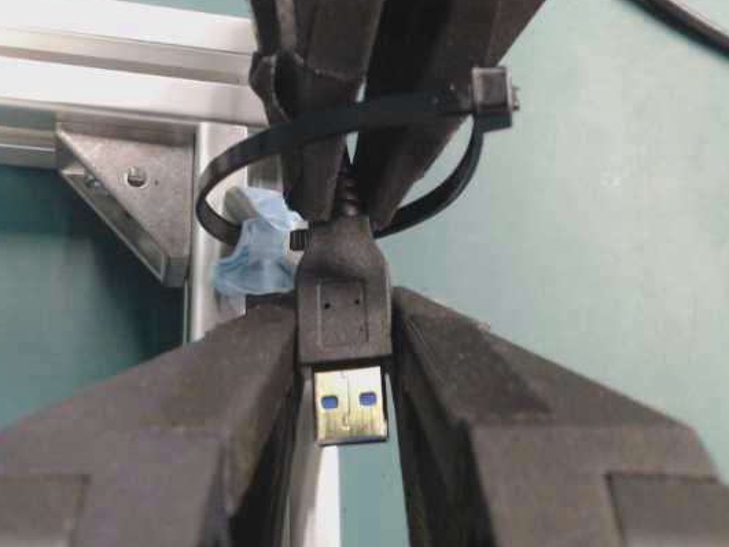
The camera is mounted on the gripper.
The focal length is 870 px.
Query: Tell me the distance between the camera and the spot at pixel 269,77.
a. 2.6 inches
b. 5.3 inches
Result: b
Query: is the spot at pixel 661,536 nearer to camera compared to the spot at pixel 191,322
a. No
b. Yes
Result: b
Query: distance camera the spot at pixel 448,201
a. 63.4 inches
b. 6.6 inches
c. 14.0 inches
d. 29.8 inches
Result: b
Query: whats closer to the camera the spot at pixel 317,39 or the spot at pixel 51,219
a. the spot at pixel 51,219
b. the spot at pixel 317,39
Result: b
